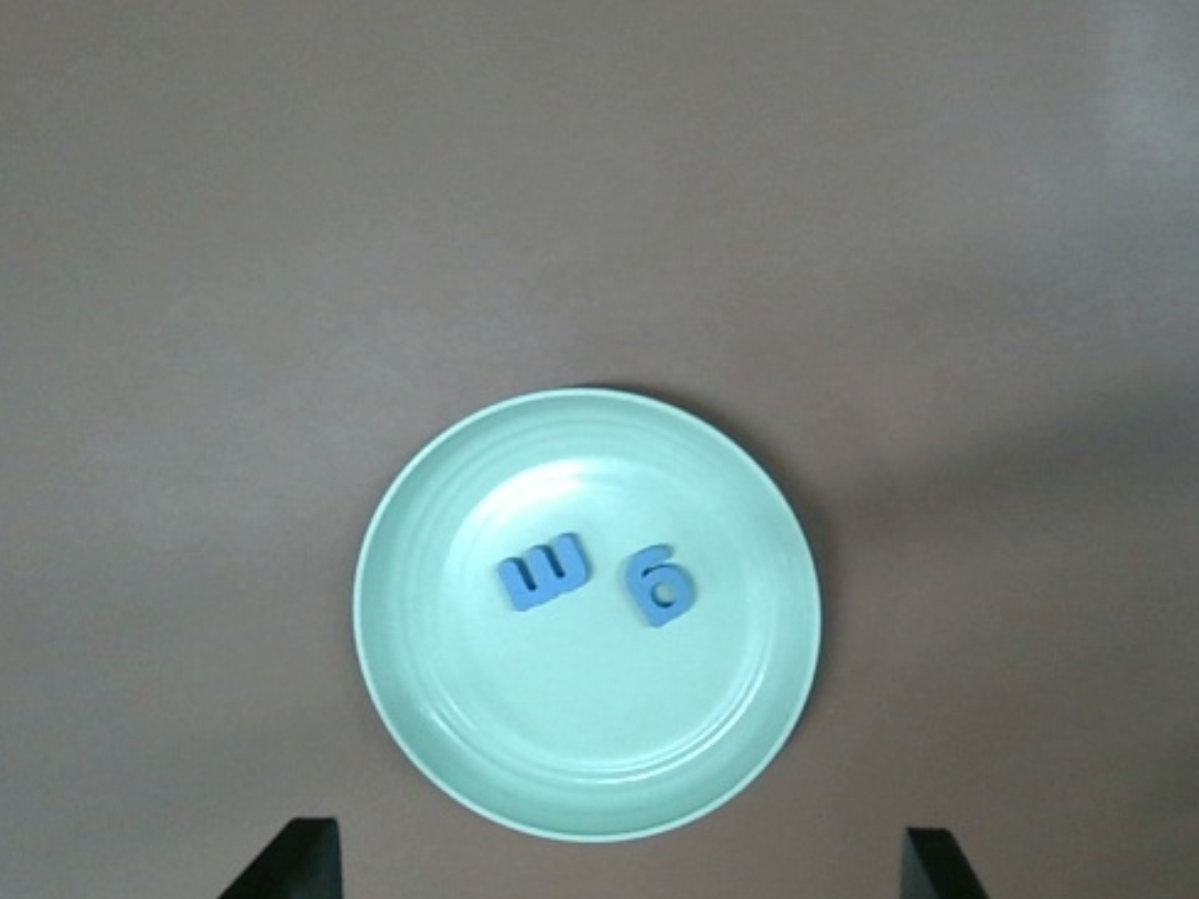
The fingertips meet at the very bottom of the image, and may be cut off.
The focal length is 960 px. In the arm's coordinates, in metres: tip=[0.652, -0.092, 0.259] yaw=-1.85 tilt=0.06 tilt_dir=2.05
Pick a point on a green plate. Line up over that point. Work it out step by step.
Green plate: at (585, 588)
Going straight down, the gripper lands at: (686, 581)
Offset right in the image ≈ -0.045 m
Offset up in the image ≈ -0.003 m
Image right, in the arm's axes = (cos(yaw), sin(yaw)) = (cos(-1.85), sin(-1.85)) = (-0.276, -0.961)
Image up, in the arm's axes = (-sin(yaw), cos(yaw)) = (0.961, -0.276)
Move = offset right * image right + offset up * image up = -0.045 * (-0.276, -0.961) + (-0.003) * (0.961, -0.276) = (0.010, 0.044) m
Goal = tip + move = (0.652, -0.092) + (0.010, 0.044) = (0.662, -0.048) m
Distance to move = sqrt(0.010^2 + 0.044^2) = 0.045 m
Lined up to begin with (within 0.02 m)? 0.045 >= 0.02, so no
